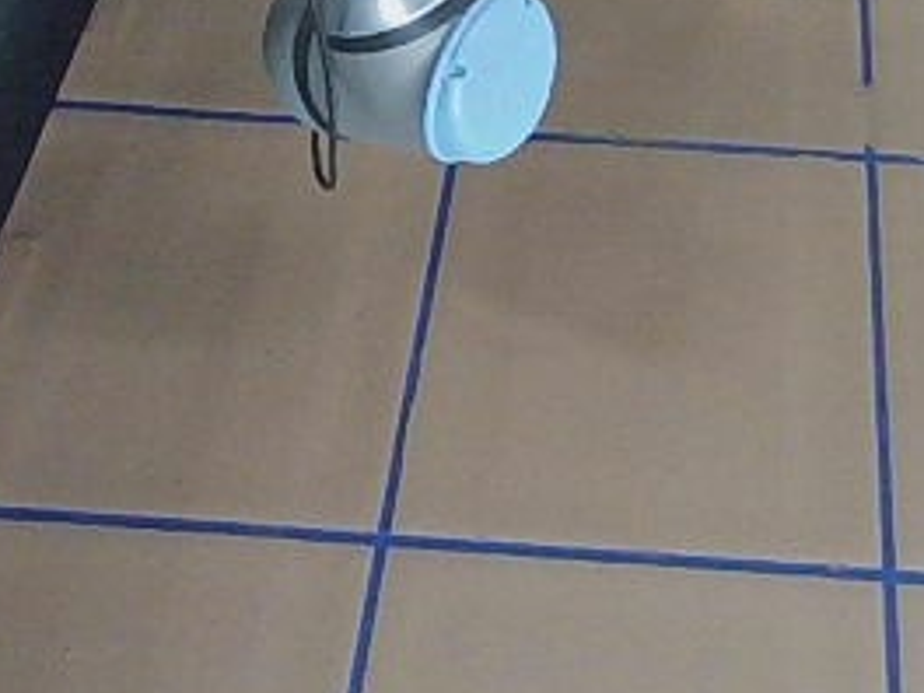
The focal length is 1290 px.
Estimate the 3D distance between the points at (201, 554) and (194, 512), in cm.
3.7
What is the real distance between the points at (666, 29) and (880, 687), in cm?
66.5
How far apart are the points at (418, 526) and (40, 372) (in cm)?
36.1
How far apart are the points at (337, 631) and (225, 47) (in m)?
0.611
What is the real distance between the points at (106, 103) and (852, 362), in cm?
75.8
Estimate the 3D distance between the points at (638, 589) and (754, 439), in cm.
15.7
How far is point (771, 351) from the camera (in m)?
1.116
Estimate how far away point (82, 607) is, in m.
0.990
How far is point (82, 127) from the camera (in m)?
1.253
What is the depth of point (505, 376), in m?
1.102
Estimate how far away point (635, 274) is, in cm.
116.0
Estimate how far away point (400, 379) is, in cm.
110.2
